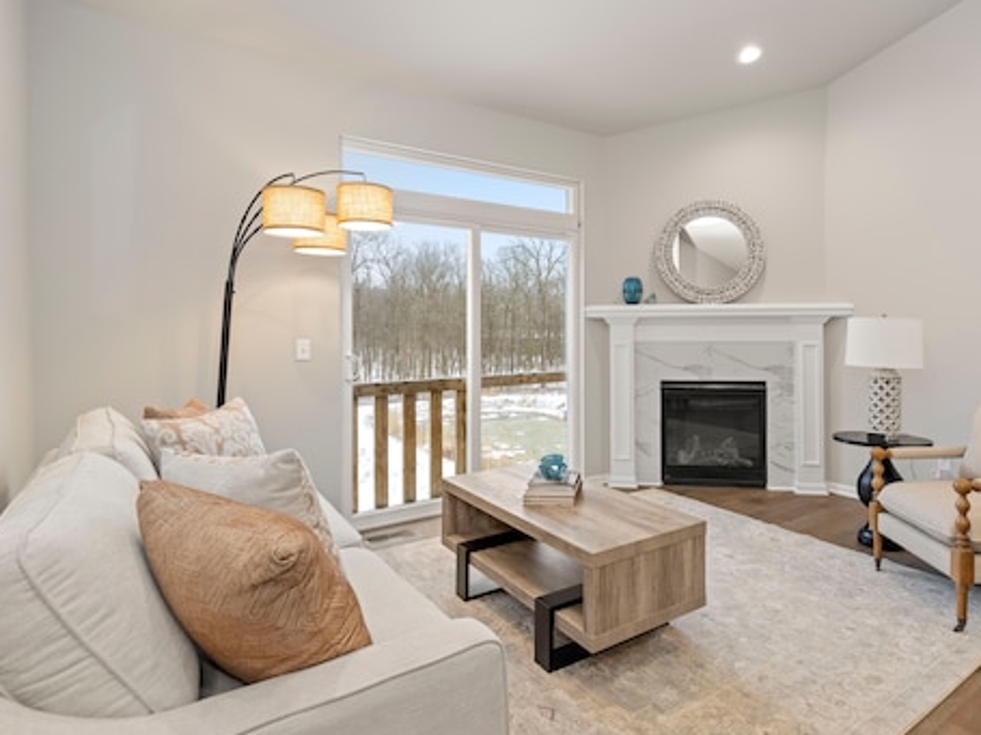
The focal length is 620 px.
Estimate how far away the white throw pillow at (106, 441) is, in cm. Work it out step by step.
Endpoints: (57, 449), (156, 477)
Actual span ≈ 31.4 cm
Span in the image = √((156 − 57)² + (477 − 449)²) = 103 px
Distance from the camera = focal length × actual span / span in the image = 620 × 31.4 / 103 = 189.0 cm
